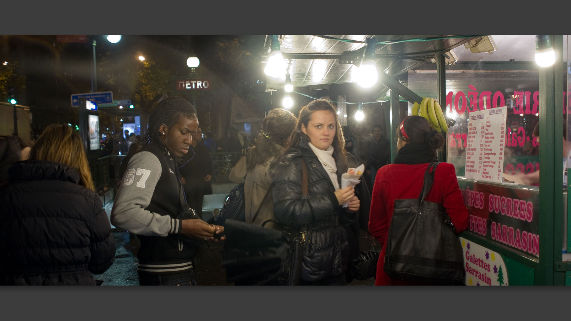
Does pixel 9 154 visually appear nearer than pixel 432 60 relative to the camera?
Yes

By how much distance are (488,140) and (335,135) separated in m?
1.46

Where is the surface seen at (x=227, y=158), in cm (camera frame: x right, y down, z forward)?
(-67, -3, 482)

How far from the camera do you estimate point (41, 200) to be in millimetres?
2829

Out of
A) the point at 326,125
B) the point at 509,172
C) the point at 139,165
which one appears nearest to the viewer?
the point at 139,165

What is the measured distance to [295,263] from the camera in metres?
3.45

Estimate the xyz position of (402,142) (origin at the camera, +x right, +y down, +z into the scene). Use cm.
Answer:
(104, -16, 369)

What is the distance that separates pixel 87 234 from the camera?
9.45ft

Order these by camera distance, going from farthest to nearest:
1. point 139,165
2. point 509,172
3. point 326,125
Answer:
point 509,172
point 326,125
point 139,165

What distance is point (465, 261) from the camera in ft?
13.9

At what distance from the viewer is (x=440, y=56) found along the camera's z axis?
4.93m

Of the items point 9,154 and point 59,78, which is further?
point 59,78

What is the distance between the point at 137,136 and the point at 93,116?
0.81 m

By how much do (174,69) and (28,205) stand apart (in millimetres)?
2593

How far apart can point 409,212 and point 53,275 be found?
2.72 meters

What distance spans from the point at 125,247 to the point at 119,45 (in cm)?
245

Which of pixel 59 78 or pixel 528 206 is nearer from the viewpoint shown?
pixel 528 206

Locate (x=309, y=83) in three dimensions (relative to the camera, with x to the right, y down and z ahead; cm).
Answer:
(36, -114, 616)

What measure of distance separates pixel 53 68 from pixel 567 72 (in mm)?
5275

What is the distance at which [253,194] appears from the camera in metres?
3.74

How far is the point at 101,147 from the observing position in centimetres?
534

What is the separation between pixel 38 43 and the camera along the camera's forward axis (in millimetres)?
4419

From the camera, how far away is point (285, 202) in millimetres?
3444
